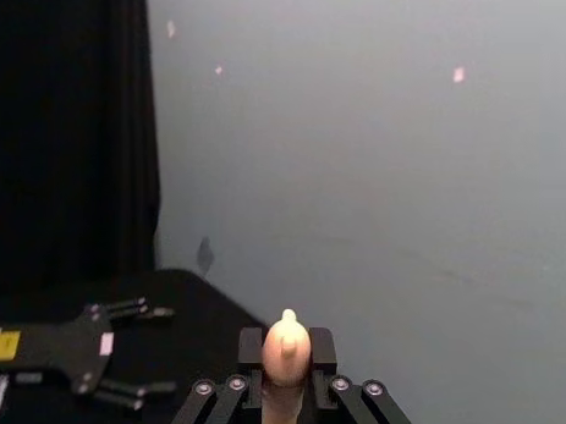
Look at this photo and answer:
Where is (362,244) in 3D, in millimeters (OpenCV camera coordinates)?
(89, 37, 548)

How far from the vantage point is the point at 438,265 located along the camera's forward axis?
0.471 metres

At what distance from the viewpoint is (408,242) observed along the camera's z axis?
0.495 meters

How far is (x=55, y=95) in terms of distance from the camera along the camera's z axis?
2.935 feet

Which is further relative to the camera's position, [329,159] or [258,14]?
[258,14]

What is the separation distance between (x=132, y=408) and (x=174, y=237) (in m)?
0.634

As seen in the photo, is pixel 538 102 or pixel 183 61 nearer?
pixel 538 102

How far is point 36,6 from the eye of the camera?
84.7 cm

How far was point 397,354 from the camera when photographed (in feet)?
1.735

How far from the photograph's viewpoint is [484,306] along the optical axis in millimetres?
438

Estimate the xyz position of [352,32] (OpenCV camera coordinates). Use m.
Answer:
(0.075, -0.195, 0.516)

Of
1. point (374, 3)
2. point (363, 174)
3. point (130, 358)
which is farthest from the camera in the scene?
point (130, 358)

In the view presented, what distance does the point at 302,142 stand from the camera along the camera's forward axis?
1.992 ft

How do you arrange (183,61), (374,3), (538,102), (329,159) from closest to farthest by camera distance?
1. (538,102)
2. (374,3)
3. (329,159)
4. (183,61)

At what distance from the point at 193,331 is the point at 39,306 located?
0.890 feet

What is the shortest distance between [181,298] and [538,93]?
0.606 m

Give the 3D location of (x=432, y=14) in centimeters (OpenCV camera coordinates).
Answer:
(13.6, -18.1, 43.6)

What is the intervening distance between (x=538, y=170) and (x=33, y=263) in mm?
897

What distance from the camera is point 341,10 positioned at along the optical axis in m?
0.524

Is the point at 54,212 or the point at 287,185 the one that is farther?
the point at 54,212

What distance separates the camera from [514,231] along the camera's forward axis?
406mm

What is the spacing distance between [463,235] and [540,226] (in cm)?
6.9

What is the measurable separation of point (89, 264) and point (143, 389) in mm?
703
